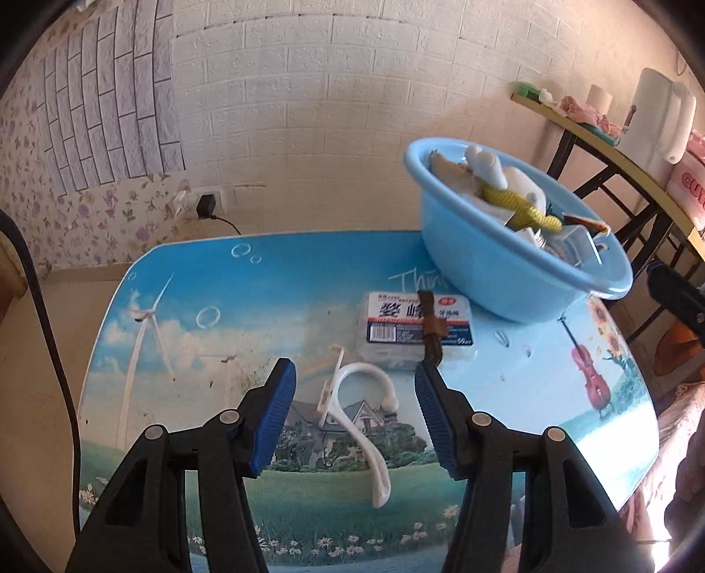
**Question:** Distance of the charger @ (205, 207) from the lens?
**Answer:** 64.3 cm

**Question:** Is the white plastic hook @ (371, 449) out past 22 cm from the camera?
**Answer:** no

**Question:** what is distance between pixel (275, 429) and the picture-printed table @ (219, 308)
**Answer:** 14.7 cm

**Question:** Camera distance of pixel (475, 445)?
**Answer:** 6.6 cm

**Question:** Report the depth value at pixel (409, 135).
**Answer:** 61.0 cm

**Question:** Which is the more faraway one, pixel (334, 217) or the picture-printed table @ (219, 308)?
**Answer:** pixel (334, 217)

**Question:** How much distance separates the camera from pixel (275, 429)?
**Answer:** 8.2 cm

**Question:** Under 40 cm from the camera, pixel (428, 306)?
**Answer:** yes

